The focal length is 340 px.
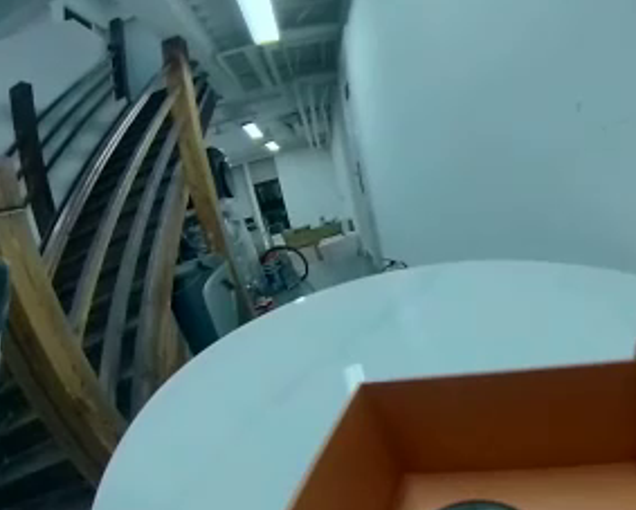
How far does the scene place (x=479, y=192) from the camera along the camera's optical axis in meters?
0.812

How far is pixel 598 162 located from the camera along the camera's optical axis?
379mm

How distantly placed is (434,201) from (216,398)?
1078 millimetres

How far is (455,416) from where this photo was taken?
0.379 ft

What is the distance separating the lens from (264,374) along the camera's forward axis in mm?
314

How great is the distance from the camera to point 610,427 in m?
0.084

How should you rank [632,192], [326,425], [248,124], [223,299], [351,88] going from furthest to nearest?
[248,124]
[351,88]
[223,299]
[632,192]
[326,425]

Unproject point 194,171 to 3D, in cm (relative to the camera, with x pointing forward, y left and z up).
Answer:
(289.5, 94.5, 64.2)

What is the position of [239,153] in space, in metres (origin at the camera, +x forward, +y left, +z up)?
(4.705, 0.992, 1.245)

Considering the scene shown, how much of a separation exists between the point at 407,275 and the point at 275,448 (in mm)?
340

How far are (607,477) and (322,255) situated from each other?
181.43 inches

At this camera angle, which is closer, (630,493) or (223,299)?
(630,493)

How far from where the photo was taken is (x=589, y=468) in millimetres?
89

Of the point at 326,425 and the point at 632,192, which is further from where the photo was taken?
the point at 632,192

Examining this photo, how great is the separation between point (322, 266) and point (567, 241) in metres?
4.124

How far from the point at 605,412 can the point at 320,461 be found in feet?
0.350

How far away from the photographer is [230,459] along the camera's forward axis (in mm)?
208

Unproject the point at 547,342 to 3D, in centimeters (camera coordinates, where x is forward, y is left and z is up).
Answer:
(21.0, -16.7, -5.8)

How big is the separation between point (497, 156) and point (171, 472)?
761 millimetres

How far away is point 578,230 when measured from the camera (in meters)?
0.438

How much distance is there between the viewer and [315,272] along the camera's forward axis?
438.4 centimetres

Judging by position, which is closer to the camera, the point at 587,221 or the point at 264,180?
the point at 587,221

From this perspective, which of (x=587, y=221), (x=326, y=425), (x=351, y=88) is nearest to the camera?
(x=326, y=425)
